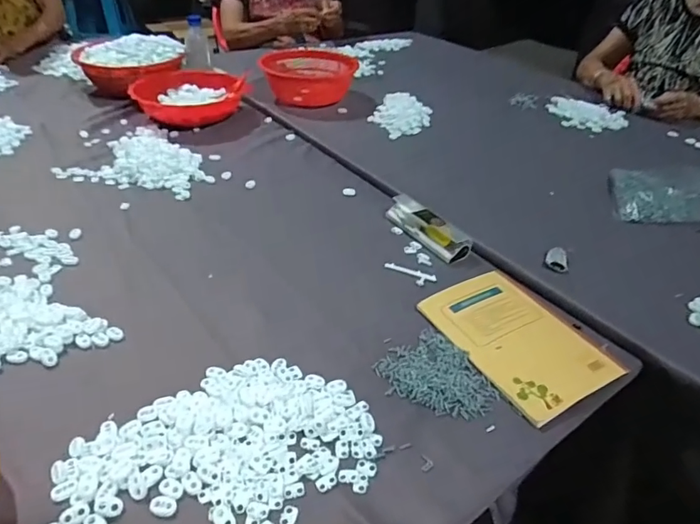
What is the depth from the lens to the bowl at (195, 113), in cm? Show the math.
Edge pixels: (128, 91), (245, 91)
True size across the line of sight: about 27.5 cm
Apparent size = 245 - 128 = 117 px
Focal length: about 500 px
Depth = focal length * true size / apparent size = 500 * 27.5 / 117 = 117.5 cm
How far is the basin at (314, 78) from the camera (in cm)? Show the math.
Edge pixels: (259, 66), (358, 66)
True size across the line of sight: about 26.0 cm
Apparent size = 358 - 259 = 99 px
Depth = focal length * true size / apparent size = 500 * 26.0 / 99 = 131.3 cm
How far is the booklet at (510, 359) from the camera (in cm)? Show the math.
Edge pixels: (417, 305), (626, 372)
True size across the line of sight: about 26.4 cm
Apparent size = sqrt((626 - 417)^2 + (372 - 305)^2) = 219 px
Depth = focal length * true size / apparent size = 500 * 26.4 / 219 = 60.3 cm
